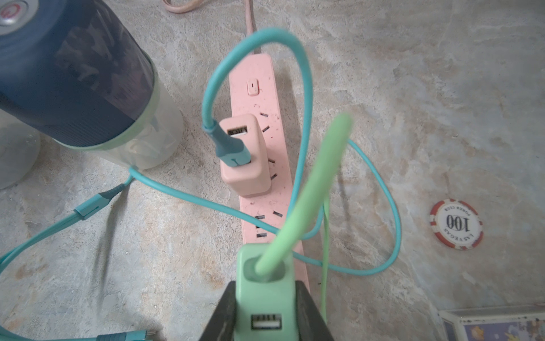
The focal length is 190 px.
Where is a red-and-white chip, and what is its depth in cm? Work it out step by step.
Position in the image: (455, 222)
Edges: (436, 235), (477, 213)
Apparent size = sqrt((477 - 436)^2 + (235 - 213)^2) = 47 px
Actual size ≈ 4.3 cm
Distance from the camera = focal length * actual size / apparent size = 190 * 4.3 / 47 = 17.4 cm
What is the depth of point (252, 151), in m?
0.122
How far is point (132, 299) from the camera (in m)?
0.168
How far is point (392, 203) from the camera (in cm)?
17.8
